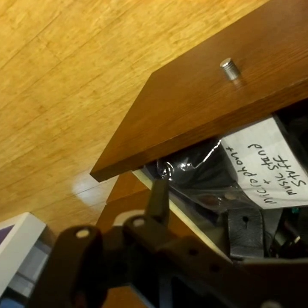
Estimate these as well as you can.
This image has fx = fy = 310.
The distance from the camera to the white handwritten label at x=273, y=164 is 30cm.
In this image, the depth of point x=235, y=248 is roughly 41cm.
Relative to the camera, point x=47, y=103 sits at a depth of 168cm.
